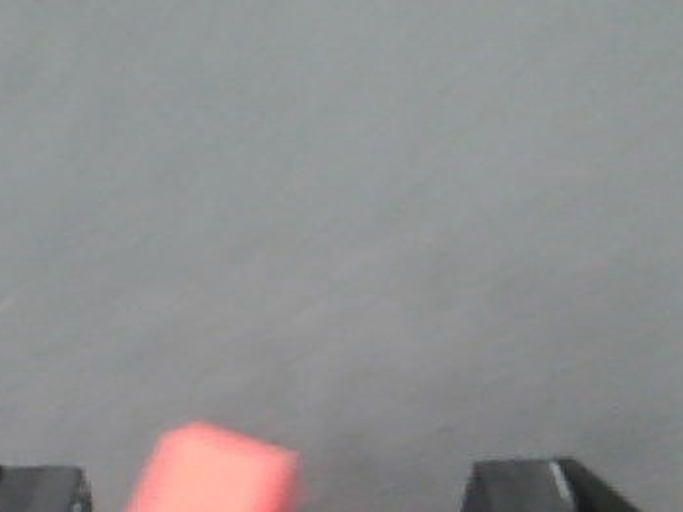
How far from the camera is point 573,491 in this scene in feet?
0.37

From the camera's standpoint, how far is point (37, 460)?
0.33 meters

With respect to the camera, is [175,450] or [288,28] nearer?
[175,450]

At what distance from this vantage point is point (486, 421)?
348mm

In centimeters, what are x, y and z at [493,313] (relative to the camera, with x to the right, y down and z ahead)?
(5.8, 2.2, 37.6)

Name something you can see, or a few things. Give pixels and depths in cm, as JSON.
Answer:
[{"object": "magnetic block", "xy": [210, 501], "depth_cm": 29.1}]

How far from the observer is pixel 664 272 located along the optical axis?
1.272ft

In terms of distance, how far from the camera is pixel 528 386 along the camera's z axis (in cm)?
35.7

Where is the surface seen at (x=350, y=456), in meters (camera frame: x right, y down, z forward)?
(0.003, 0.071, 0.339)

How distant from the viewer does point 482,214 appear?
1.327ft

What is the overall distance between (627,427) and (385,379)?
0.282 feet

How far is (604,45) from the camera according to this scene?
0.47 metres

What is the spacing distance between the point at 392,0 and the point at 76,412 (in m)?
0.26

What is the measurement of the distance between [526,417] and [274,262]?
115 millimetres

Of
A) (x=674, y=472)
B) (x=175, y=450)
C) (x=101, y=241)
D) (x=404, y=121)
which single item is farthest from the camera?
(x=404, y=121)

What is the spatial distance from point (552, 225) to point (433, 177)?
53mm

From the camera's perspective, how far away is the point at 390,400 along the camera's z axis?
1.156 feet

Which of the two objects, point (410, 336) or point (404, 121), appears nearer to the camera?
point (410, 336)
